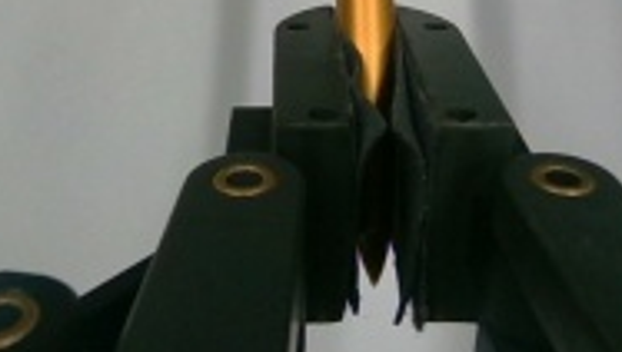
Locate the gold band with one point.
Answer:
(367, 8)

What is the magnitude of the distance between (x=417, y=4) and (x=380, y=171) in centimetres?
9.2

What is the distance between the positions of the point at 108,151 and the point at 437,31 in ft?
0.297

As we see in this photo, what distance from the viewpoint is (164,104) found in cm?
16.9

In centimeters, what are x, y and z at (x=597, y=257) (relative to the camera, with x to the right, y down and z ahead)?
(2.6, 0.7, 6.6)

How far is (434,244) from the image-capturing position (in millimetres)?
87

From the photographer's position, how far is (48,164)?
16.4cm

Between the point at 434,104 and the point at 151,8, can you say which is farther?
the point at 151,8

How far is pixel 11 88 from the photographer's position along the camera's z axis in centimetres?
16.9

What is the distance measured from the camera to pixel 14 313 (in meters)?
0.065

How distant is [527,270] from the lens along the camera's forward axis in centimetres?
7.2

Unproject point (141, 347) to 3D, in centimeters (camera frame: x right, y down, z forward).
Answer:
(-1.3, 1.3, 5.8)

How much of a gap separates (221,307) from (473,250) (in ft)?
0.120

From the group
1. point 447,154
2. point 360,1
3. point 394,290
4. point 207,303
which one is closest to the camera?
point 207,303

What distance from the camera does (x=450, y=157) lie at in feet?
0.272

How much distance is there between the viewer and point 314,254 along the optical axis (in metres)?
0.088

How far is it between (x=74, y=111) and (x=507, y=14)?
0.352 ft

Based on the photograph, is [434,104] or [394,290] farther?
[394,290]
